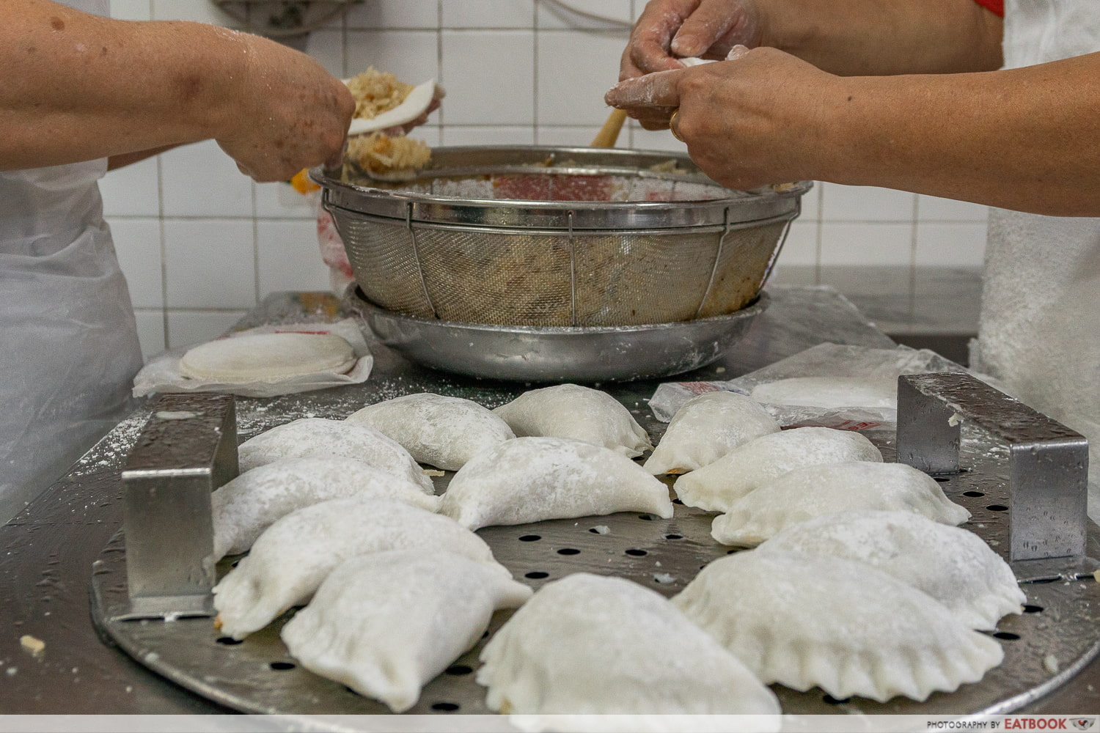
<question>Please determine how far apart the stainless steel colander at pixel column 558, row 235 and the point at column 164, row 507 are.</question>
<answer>29.5 cm or so.</answer>
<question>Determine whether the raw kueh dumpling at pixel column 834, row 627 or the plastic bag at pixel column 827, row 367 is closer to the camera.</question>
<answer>The raw kueh dumpling is the nearer one.</answer>
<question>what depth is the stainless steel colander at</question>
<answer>I'd say 78.3 cm.</answer>
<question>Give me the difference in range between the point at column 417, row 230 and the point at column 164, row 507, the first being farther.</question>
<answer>Something like 22.6 cm.</answer>
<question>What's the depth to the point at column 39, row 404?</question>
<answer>The point at column 39, row 404 sits about 84.2 cm away.</answer>
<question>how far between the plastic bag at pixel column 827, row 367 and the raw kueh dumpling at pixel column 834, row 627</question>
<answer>37.4 cm</answer>
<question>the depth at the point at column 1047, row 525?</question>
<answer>Roughly 60.9 cm from the viewpoint.</answer>
